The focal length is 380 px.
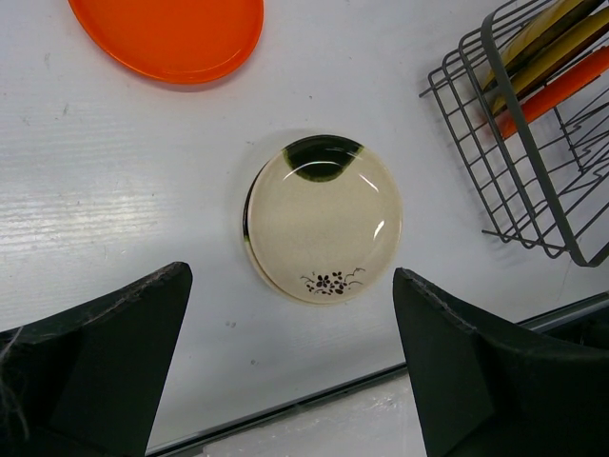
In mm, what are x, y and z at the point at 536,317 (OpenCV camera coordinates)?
(297, 109, 474)

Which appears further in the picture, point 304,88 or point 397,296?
point 304,88

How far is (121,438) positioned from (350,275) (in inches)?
10.90

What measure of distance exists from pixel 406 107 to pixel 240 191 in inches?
8.15

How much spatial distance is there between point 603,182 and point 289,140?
19.09 inches

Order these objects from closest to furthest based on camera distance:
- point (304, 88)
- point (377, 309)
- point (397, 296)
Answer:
point (397, 296)
point (304, 88)
point (377, 309)

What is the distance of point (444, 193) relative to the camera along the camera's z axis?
16.49 inches

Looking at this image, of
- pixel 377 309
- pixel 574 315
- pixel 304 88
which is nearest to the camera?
pixel 304 88

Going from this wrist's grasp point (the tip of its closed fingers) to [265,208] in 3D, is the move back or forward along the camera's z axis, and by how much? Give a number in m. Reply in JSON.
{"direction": "forward", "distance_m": 0.177}

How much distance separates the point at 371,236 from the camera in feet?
1.211

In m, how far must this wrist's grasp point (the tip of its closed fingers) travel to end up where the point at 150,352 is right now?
0.058

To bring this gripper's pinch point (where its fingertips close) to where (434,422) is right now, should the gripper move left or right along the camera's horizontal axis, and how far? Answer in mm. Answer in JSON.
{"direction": "right", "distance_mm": 41}

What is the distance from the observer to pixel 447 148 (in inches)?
16.61

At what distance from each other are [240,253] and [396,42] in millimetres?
280

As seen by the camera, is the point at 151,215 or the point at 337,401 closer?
the point at 151,215

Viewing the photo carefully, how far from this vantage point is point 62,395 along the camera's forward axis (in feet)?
0.242

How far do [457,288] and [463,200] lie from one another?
0.102 meters

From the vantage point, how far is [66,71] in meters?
0.279

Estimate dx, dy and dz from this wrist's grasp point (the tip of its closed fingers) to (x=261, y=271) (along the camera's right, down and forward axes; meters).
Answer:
(-0.031, 0.017, 0.172)

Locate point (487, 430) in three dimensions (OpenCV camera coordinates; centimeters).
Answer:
(3.6, 3.9, 7.3)

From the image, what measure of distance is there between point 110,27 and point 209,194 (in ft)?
0.483

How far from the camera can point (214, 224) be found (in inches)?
12.56

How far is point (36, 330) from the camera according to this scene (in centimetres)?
8.1

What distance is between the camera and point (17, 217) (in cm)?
26.5

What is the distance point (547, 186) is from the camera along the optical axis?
1.069 feet

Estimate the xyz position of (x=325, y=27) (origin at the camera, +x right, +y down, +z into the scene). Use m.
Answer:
(0.021, -0.202, 0.366)

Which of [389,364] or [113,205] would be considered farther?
[389,364]
